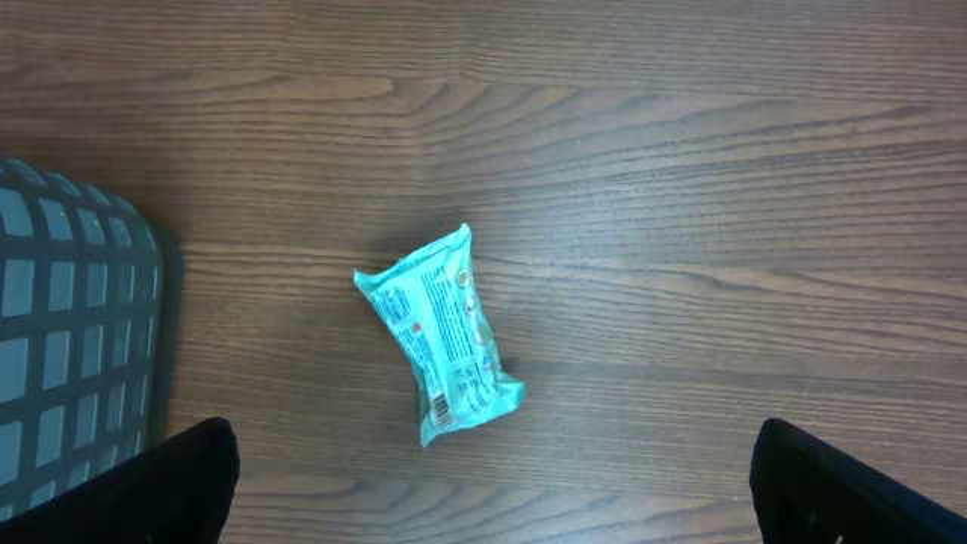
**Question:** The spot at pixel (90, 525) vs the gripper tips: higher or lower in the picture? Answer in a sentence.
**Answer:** In the picture, the spot at pixel (90, 525) appears lower than the gripper tips.

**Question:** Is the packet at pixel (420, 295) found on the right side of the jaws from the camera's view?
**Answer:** No.

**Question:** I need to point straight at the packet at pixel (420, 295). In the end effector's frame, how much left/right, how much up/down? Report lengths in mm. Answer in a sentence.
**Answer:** It's 42 millimetres to the left and 80 millimetres down in the gripper's frame.

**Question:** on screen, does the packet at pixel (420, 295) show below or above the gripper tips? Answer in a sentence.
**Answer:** The packet at pixel (420, 295) appears above the gripper tips in the picture.

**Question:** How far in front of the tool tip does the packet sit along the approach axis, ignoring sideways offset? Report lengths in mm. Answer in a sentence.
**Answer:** In the gripper's forward direction, the gap from the tips to the packet measures 207 millimetres.

